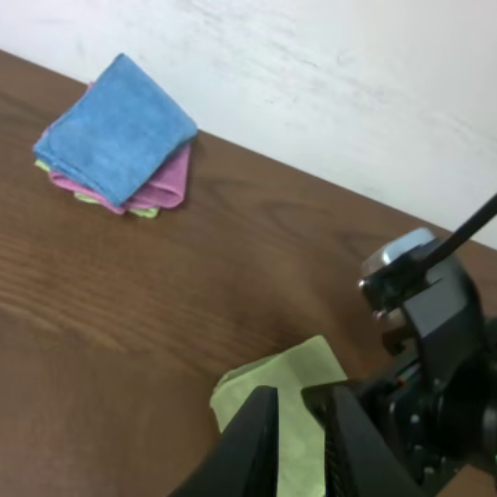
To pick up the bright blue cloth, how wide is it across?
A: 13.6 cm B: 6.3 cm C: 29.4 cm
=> A
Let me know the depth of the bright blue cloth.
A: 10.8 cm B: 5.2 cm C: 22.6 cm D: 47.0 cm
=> D
